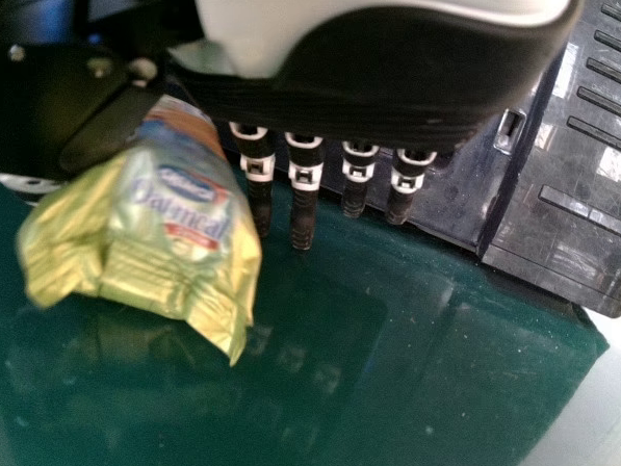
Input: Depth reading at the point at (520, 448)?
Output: 87 mm
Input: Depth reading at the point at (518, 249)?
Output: 188 mm
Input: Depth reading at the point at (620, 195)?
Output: 157 mm
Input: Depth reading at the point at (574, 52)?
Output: 152 mm
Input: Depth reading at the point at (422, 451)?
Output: 83 mm
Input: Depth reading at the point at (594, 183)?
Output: 163 mm
